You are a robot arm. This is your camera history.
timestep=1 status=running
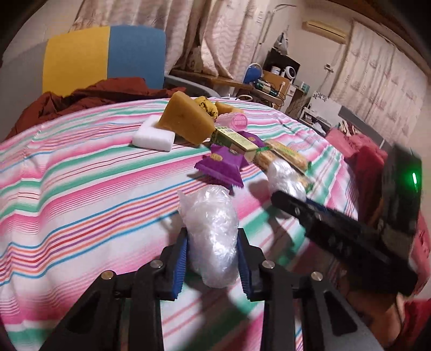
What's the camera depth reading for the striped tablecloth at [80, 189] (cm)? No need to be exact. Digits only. 13
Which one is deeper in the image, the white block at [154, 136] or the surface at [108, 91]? surface at [108, 91]
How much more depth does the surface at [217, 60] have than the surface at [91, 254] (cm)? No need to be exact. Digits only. 97
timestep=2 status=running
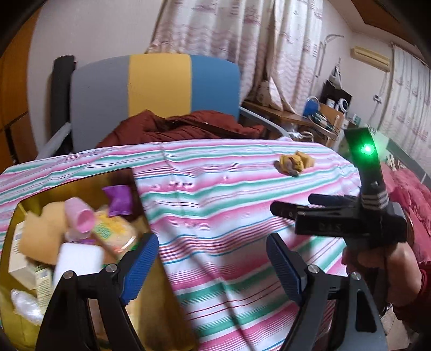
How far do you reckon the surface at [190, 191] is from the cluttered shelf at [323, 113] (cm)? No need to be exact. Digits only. 247
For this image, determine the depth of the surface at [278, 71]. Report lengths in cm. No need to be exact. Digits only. 110
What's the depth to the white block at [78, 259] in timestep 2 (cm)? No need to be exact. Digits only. 12
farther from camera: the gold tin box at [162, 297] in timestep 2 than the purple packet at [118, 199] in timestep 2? No
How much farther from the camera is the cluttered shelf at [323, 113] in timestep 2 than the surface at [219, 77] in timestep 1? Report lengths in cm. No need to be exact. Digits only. 71
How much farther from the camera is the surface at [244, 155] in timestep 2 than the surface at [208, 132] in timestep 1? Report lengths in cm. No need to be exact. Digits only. 22
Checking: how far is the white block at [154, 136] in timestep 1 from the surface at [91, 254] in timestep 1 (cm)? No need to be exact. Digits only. 17
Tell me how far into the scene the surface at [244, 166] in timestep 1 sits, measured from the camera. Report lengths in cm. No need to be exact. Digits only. 23
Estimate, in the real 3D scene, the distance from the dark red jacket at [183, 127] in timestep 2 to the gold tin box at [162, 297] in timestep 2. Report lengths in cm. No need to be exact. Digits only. 57
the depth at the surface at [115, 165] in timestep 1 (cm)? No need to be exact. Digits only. 17
